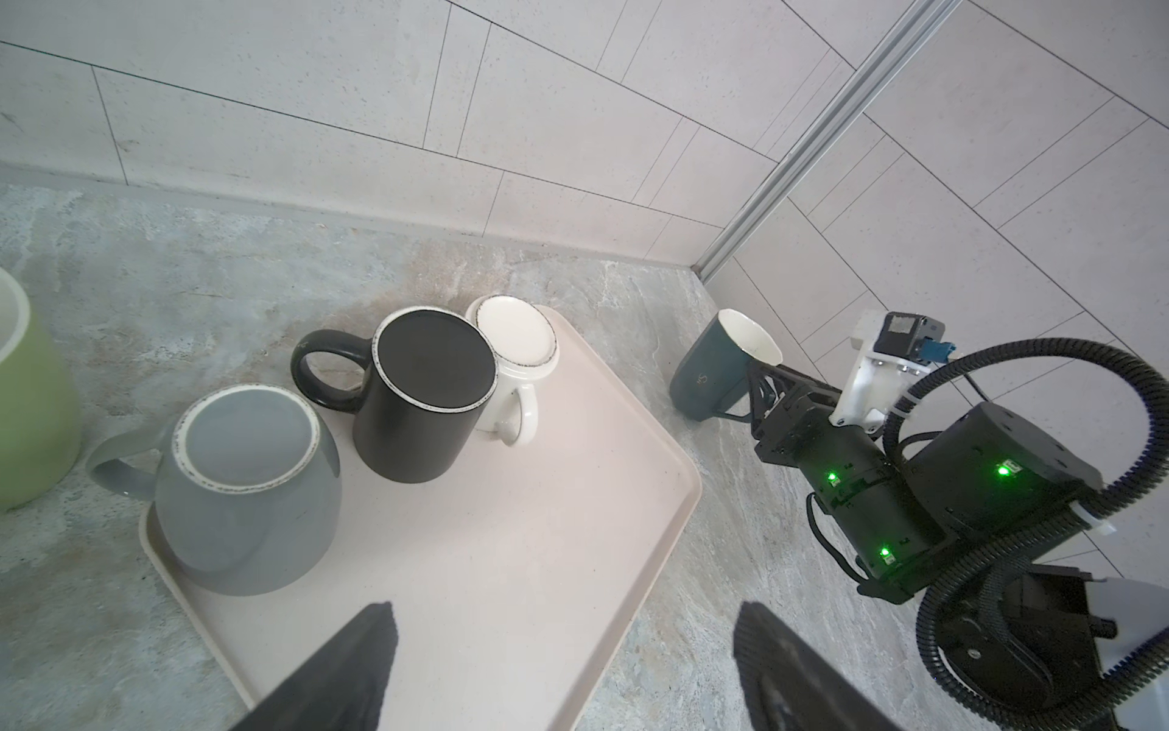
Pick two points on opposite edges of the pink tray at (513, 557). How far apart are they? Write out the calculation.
Real span ~ 39.5 cm
Edges: (234, 685), (676, 443)
Span in the image = sqrt((676 - 234)**2 + (685 - 443)**2) = 504 px
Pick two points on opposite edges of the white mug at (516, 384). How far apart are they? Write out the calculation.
Real span ~ 11.6 cm
Edges: (509, 296), (522, 444)
Span in the image = sqrt((522 - 509)**2 + (444 - 296)**2) = 149 px
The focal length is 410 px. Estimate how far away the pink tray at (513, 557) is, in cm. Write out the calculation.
Distance from the camera = focal length * real span / span in the image = 410 * 39.5 / 504 = 32.1 cm
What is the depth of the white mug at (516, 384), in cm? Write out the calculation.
Distance from the camera = focal length * real span / span in the image = 410 * 11.6 / 149 = 31.9 cm
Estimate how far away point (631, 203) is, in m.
0.614
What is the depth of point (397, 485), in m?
0.302
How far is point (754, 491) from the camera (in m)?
0.496
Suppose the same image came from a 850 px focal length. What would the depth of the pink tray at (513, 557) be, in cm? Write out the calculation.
Distance from the camera = focal length * real span / span in the image = 850 * 39.5 / 504 = 66.6 cm
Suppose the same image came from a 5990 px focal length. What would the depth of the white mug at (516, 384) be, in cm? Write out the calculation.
Distance from the camera = focal length * real span / span in the image = 5990 * 11.6 / 149 = 466.3 cm
